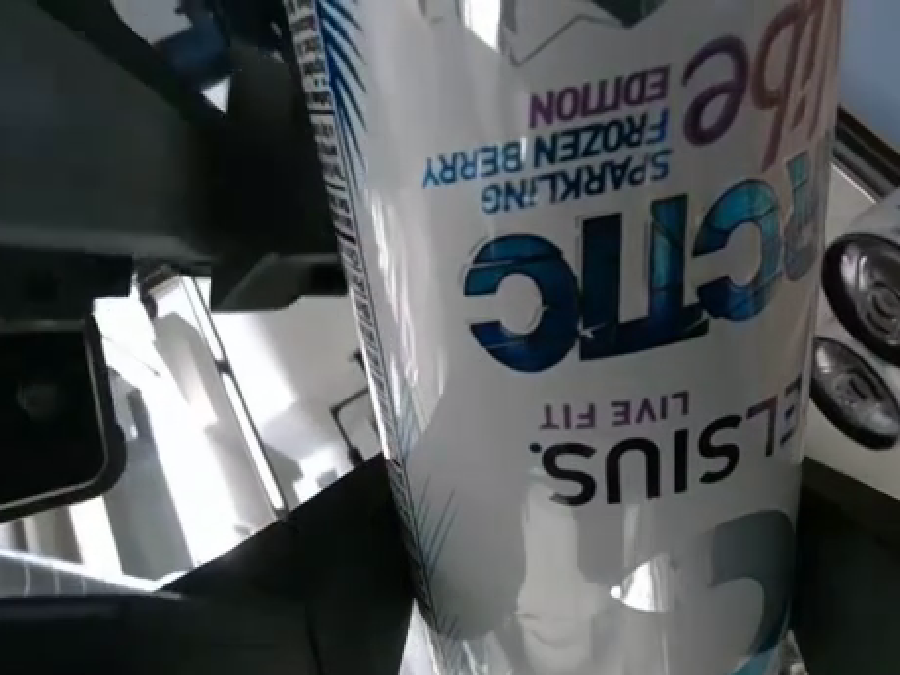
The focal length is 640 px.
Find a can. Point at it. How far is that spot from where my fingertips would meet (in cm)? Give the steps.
Where the fingertips would meet: at (591, 470), depth ≈ 11.0 cm
Can: at (576, 164), depth ≈ 5.6 cm
Ahead = object depth − fingertip depth = 5.6 − 11.0 = -5.4 cm
Right of the fingertips ≈ -0.6 cm
Down from the fingertips ≈ -3.6 cm
Distance = √(ahead² + right² + down²) = √((-5.4)² + (-0.6)² + (-3.6)²) = 6.5 cm
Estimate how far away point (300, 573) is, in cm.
6.3
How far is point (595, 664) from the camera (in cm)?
7.5
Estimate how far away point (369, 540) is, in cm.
7.6
